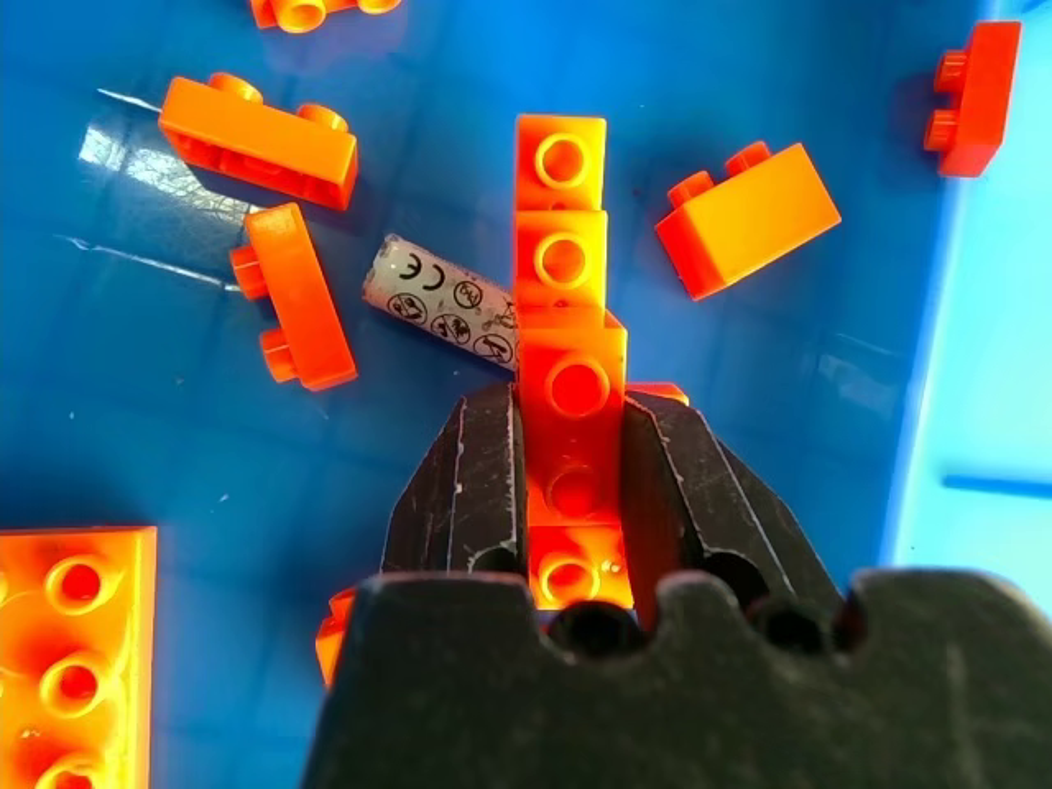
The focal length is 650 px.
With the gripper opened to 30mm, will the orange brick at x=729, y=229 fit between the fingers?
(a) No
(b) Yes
b
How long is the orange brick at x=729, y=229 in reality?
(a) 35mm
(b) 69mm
a
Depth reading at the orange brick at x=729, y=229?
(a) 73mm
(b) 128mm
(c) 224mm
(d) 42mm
b
